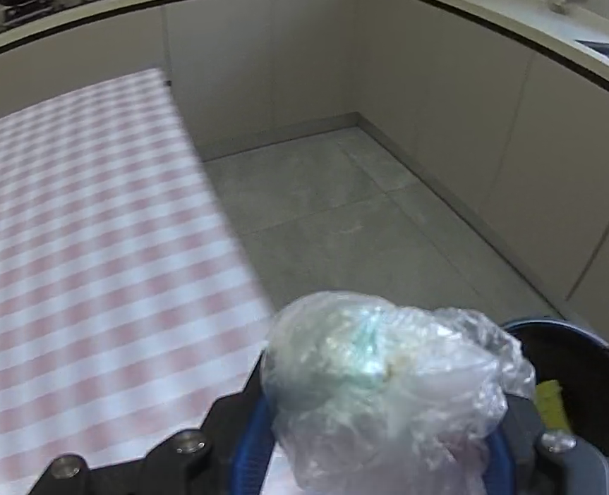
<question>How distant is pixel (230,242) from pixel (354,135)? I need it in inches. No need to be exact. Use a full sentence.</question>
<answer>Pixel (354,135) and pixel (230,242) sit about 74 inches from each other.</answer>
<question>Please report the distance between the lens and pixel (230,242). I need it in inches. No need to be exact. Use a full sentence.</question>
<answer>Seen from the camera, pixel (230,242) lies at a depth of 11 inches.</answer>
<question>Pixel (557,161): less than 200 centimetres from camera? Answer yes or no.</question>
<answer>Yes</answer>
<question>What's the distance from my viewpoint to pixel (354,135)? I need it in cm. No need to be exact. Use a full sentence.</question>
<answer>Pixel (354,135) lies at roughly 206 centimetres from the camera.</answer>
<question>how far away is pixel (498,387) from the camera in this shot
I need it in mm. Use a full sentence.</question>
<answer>Looking through the camera, pixel (498,387) is about 82 millimetres away.</answer>
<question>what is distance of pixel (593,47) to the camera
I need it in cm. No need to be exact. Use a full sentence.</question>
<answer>The distance from the camera to pixel (593,47) is 94 centimetres.</answer>
